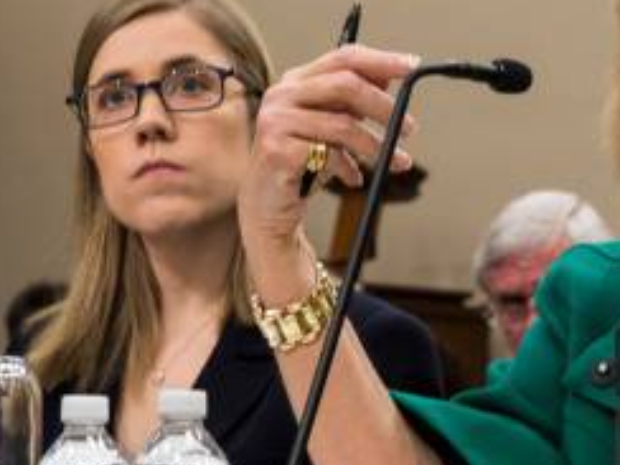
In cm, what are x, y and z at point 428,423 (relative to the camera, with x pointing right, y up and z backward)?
(11, -18, -222)

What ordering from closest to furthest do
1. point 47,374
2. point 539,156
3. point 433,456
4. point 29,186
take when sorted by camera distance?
1. point 433,456
2. point 47,374
3. point 539,156
4. point 29,186

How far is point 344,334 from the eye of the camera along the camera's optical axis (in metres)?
2.18

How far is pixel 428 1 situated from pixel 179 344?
3990mm

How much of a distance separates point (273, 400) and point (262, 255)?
88 centimetres

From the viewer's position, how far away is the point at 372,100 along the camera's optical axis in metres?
1.93

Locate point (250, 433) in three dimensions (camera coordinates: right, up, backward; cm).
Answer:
(-7, -25, -292)

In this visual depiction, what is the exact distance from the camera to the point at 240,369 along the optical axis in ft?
9.80

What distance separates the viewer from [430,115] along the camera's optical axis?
6.96m

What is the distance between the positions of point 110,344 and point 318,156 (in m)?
1.17

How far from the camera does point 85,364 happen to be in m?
3.08

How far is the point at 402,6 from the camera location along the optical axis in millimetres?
7043

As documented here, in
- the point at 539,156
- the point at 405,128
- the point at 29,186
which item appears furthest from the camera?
the point at 29,186

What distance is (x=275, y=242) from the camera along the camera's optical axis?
2.07 m

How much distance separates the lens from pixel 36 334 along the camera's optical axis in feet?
11.7

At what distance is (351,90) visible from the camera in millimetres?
1932

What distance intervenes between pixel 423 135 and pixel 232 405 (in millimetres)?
4057

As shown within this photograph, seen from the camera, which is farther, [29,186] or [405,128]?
[29,186]

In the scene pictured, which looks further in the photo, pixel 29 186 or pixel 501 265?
pixel 29 186

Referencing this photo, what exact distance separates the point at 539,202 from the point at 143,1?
257 centimetres

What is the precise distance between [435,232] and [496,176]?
1.00 feet

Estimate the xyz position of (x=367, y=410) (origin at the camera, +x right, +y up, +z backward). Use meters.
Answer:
(0.05, -0.17, -2.14)
